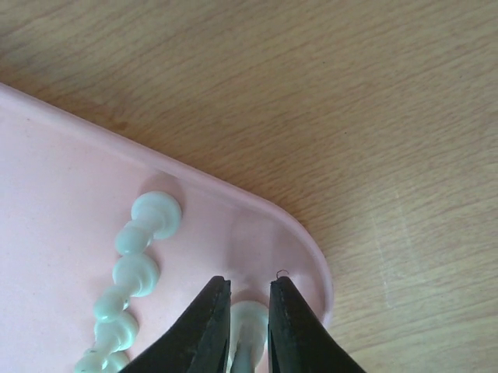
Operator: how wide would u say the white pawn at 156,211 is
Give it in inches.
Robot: 0.9 in or so.
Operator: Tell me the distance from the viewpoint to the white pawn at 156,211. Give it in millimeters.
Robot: Roughly 94 mm from the viewpoint.
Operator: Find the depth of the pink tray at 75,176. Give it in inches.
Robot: 3.9 in.
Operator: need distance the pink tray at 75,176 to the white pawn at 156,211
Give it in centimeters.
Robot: I get 3.2 cm.
